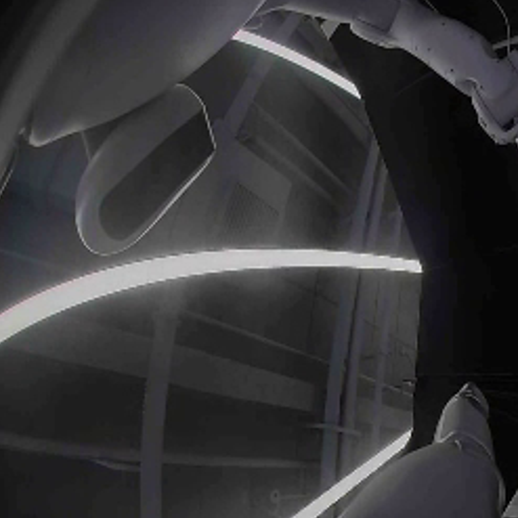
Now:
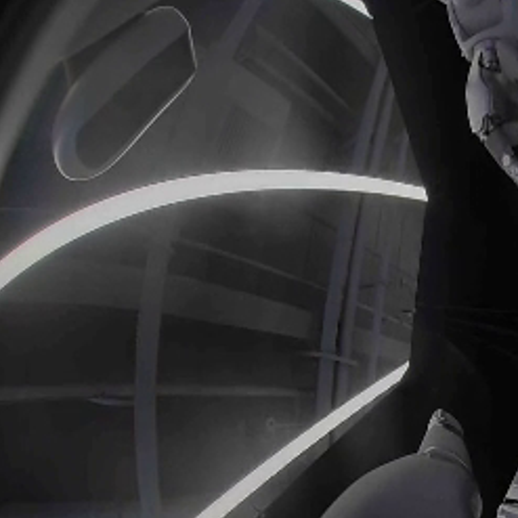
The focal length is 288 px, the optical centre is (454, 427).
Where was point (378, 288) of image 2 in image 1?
[379, 360]
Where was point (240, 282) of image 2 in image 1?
[244, 355]
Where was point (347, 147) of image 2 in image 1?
[344, 224]
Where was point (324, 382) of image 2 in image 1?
[328, 453]
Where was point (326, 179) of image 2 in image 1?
[326, 256]
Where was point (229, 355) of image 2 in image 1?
[234, 427]
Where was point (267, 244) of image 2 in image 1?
[270, 318]
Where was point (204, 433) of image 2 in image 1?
[209, 502]
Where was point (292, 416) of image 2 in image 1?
[297, 487]
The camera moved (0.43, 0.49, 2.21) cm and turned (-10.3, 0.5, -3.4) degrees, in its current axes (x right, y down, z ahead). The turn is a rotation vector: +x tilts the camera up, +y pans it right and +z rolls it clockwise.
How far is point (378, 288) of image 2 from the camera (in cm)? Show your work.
Same point in image 1: (379, 360)
Lens distortion: too large to triangulate
Depth by eye ~ 254.9 cm
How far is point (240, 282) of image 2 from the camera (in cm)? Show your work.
Same point in image 1: (244, 355)
Lens distortion: too large to triangulate
Depth by eye ~ 162.8 cm
